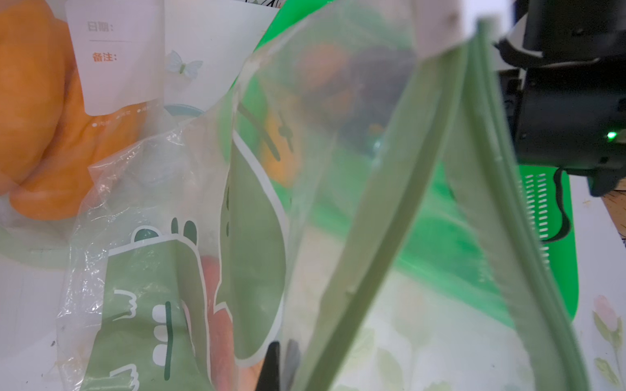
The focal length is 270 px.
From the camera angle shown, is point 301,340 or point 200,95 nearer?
point 301,340

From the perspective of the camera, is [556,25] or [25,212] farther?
[25,212]

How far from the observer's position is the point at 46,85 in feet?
0.539

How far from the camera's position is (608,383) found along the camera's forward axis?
0.406m

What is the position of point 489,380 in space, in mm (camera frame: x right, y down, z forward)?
(205, 205, 340)

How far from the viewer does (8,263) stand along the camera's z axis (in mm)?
210

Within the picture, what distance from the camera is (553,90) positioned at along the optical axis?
0.180 m

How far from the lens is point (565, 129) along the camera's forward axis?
0.589ft

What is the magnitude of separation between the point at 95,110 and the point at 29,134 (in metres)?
0.042

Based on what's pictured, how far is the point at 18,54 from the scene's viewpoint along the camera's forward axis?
155mm

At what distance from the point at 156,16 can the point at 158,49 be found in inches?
0.77

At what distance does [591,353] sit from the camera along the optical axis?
0.414 m

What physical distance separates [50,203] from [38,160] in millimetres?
34

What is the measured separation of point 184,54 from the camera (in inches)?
13.53

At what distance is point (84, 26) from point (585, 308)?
65.5 cm

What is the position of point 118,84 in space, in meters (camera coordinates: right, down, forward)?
(-0.131, -0.070, 0.174)

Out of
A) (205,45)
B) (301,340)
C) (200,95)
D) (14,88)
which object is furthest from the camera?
(205,45)

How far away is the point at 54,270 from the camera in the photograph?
220 millimetres

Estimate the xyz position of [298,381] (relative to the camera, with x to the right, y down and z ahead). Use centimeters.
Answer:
(-0.4, 4.7, 7.2)

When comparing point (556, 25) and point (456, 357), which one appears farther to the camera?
point (456, 357)

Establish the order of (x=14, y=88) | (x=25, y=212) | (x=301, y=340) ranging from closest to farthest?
(x=301, y=340) < (x=14, y=88) < (x=25, y=212)

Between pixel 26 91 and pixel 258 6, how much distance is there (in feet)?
1.127

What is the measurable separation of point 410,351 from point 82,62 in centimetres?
38.0
